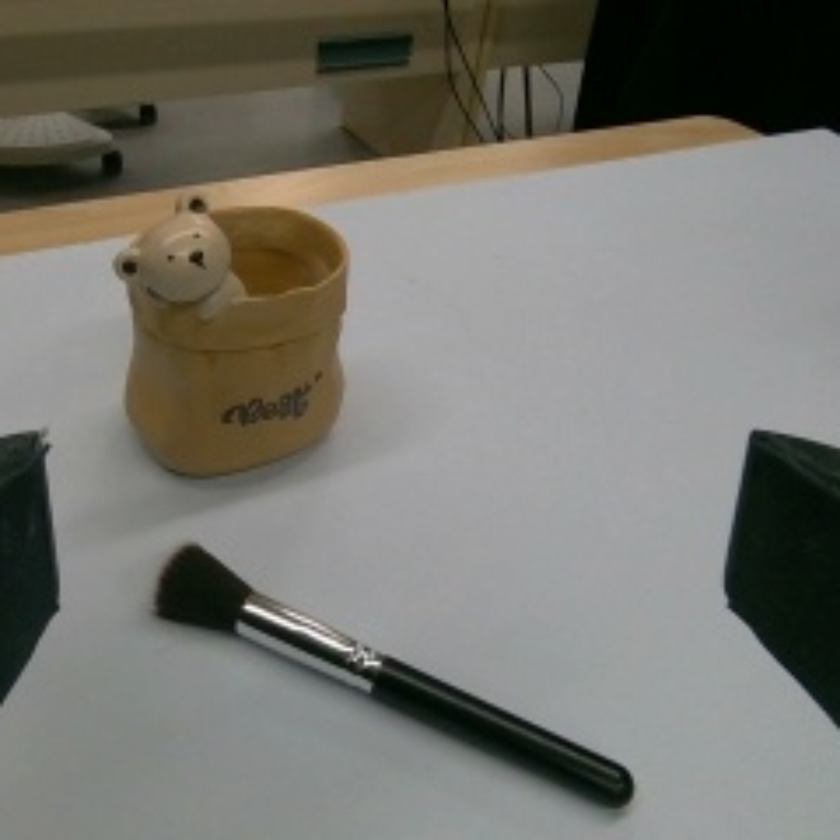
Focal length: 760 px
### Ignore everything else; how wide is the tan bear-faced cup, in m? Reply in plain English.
The tan bear-faced cup has a width of 0.071 m.

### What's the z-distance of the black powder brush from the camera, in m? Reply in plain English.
Measured from the camera, the black powder brush is 0.218 m away.

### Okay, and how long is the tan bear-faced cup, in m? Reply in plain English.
The longest measurement of the tan bear-faced cup is around 0.100 m.

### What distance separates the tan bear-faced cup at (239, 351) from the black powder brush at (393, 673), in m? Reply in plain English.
The real-world distance between the tan bear-faced cup and the black powder brush is approximately 0.111 m.

